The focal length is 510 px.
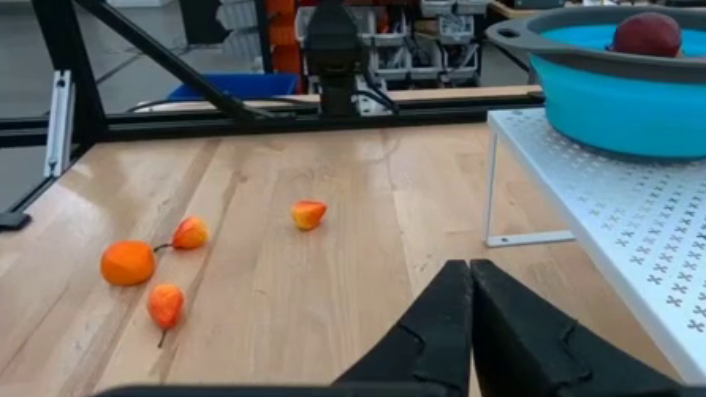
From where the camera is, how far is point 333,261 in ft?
1.634

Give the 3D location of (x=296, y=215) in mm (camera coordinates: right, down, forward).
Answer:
(-57, 18, 548)

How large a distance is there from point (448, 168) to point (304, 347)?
0.341 m

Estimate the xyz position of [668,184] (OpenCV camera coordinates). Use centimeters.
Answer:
(20.4, -0.9, 30.9)

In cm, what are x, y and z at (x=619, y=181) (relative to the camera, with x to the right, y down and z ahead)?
(17.4, -1.1, 31.7)

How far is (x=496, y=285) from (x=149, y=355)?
0.383 meters

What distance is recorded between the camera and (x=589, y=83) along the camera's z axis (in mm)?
312

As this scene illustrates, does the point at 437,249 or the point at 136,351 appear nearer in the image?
the point at 136,351

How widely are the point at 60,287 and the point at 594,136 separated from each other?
47.1cm

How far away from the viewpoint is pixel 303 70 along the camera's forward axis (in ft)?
9.147

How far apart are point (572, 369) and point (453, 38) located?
246.1cm

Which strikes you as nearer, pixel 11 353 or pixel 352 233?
pixel 11 353

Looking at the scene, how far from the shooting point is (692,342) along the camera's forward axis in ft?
0.638

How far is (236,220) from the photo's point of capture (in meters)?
0.580

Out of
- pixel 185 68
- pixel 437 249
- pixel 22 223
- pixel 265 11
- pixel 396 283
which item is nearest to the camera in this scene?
pixel 396 283

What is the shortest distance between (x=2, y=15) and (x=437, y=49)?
16.882 feet

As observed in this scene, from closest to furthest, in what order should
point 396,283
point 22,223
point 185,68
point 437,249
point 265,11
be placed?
point 396,283, point 437,249, point 22,223, point 185,68, point 265,11

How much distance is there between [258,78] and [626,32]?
242.1 centimetres

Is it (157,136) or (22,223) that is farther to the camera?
(157,136)

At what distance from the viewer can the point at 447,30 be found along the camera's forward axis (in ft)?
7.684

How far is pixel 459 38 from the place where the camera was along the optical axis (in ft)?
7.716

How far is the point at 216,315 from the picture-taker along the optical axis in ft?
1.457

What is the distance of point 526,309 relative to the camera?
76 mm
